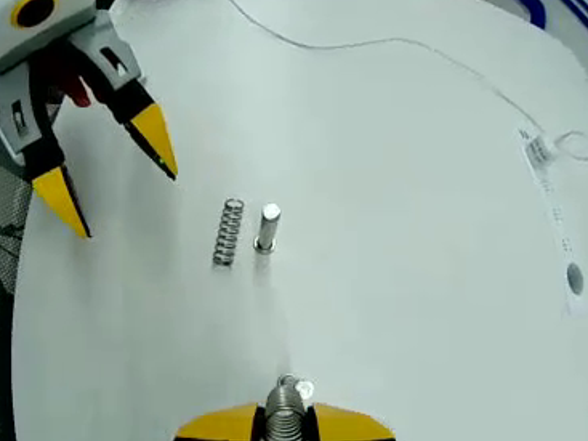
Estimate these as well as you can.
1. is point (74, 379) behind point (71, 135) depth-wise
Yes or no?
No
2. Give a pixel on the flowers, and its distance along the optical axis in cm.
I can't spot any flowers.
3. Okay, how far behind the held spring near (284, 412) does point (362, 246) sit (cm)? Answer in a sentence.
Point (362, 246) is more remote from the camera than the held spring near (284, 412) by 17.1 cm.
